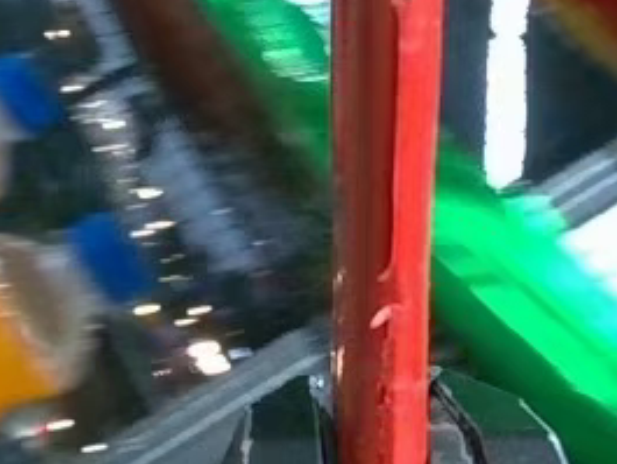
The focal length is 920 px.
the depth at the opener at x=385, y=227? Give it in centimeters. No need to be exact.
7 centimeters
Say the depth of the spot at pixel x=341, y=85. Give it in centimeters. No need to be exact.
7 centimeters
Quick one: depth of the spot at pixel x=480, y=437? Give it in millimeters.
76 millimeters
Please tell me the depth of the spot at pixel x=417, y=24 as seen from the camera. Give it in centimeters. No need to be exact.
7 centimeters
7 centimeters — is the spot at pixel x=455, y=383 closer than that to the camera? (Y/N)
N
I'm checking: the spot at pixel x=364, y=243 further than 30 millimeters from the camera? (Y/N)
Y
